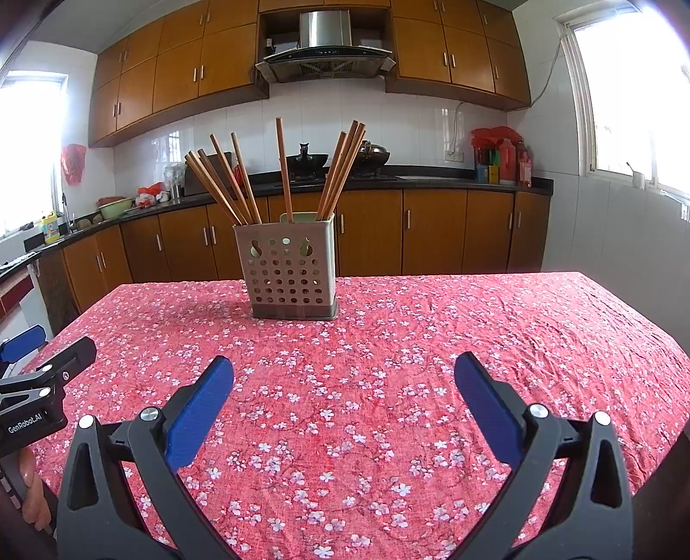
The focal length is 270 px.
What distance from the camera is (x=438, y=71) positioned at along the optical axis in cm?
129.0

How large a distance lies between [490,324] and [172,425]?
0.391 metres

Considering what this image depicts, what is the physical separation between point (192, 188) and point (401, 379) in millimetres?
2124

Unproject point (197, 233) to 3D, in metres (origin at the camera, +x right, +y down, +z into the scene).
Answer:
(-0.895, -0.285, 1.429)

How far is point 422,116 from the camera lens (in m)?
1.735

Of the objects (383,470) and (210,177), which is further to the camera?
(210,177)

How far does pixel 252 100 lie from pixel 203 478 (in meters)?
2.181

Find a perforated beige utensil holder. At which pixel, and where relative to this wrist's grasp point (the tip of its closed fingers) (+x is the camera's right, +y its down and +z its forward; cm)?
(292,275), offset (-7.2, -4.3, 22.6)

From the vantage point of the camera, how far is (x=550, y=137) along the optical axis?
4.201ft

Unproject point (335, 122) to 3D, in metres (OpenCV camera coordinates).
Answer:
(-0.065, -1.175, 1.734)

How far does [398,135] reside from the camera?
179.3 cm

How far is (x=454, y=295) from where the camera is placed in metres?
0.436

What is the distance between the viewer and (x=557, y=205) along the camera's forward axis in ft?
4.556

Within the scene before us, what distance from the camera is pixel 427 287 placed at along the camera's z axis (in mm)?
466

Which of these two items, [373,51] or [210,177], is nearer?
[210,177]

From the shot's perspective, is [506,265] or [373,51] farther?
[506,265]

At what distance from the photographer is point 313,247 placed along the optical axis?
0.336 meters

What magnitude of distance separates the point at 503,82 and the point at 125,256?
3.046 m
